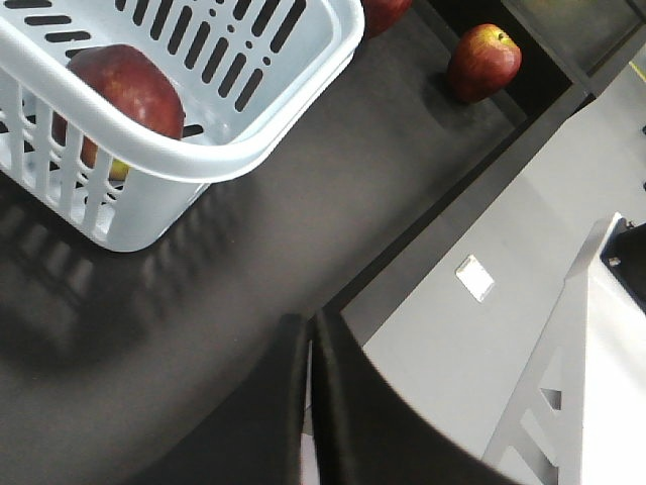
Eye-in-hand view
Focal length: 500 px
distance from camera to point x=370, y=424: 7.2cm.
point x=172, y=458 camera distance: 6.3cm.
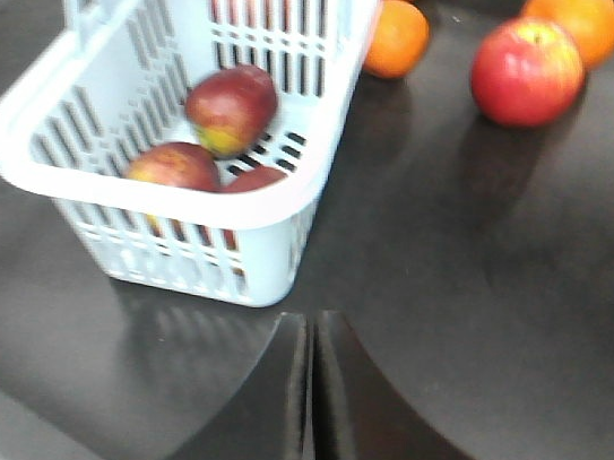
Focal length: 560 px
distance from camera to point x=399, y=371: 38.9cm.
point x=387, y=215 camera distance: 47.5cm.
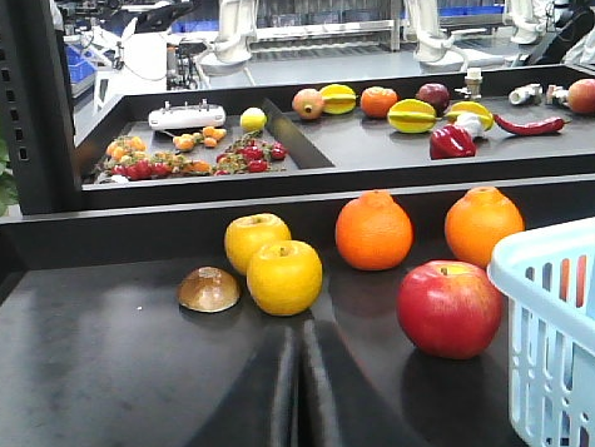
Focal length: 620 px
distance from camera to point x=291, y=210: 81.5cm.
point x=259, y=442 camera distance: 7.7cm.
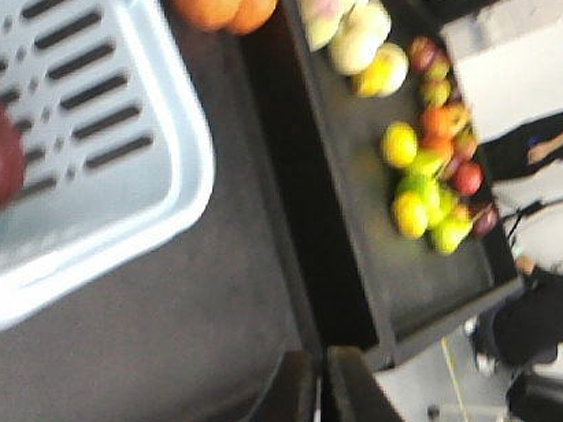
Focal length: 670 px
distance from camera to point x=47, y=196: 39.4cm.
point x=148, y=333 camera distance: 52.1cm.
